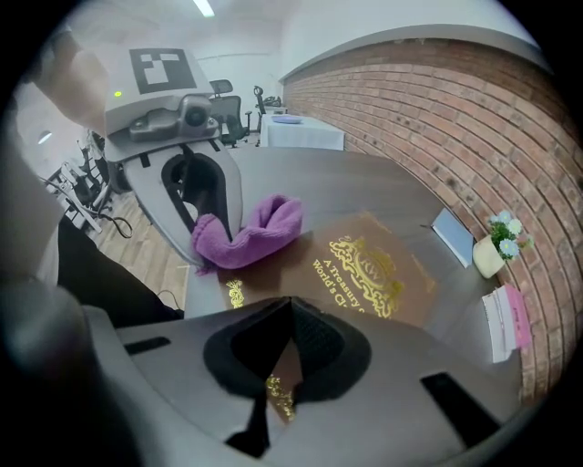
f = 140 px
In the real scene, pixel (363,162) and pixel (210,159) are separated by 0.55 meters, point to point.
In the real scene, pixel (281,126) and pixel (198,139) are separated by 0.95 meters, point to point.
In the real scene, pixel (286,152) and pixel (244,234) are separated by 0.44 meters, point to point.
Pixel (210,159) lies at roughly 0.11 meters from the camera.
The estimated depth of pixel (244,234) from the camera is 0.09 meters.
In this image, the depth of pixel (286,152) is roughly 0.44 meters.
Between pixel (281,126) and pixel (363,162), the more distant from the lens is pixel (281,126).
